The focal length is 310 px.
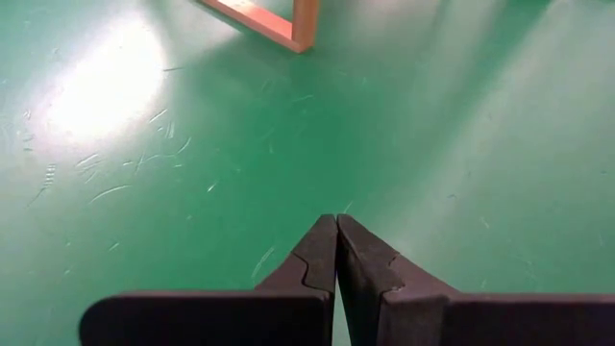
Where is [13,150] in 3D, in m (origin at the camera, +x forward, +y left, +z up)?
(0.167, 0.160, 0.014)

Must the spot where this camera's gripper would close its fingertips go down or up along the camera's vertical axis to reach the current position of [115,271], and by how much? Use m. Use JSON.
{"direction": "down", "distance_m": 0.023}

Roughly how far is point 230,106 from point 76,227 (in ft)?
0.35

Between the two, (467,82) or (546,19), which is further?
(546,19)

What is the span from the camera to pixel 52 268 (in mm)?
132

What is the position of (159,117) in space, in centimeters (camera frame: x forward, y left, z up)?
(19.1, 9.3, 3.6)

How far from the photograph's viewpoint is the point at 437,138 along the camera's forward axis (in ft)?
0.65

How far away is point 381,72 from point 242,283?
18.2 cm

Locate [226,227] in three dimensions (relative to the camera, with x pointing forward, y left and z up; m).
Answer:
(0.151, 0.041, -0.025)

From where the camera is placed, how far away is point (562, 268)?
151 millimetres

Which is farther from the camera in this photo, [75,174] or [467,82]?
[467,82]

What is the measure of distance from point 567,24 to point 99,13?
1.449 feet

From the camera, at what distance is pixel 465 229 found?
16.1 centimetres

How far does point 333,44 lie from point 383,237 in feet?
0.56

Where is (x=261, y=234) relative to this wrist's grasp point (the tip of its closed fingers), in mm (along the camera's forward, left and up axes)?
(40, 33, -9)

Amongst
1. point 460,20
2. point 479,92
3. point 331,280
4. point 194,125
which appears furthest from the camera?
point 460,20

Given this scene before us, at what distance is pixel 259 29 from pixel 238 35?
0.02m

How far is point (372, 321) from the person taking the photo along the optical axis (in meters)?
0.07

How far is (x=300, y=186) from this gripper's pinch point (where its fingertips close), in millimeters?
62

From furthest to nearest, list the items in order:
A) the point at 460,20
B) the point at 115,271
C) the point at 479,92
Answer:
the point at 460,20 > the point at 479,92 > the point at 115,271

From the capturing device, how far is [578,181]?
187 millimetres

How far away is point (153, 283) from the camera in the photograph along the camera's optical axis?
132 millimetres

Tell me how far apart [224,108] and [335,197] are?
0.10 m

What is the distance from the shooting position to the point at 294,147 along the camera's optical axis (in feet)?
0.61

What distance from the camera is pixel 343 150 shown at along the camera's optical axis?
0.19 metres

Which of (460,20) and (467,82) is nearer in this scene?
(467,82)

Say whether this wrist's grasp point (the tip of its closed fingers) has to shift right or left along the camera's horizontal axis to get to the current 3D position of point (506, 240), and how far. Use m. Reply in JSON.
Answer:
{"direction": "right", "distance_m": 0.091}
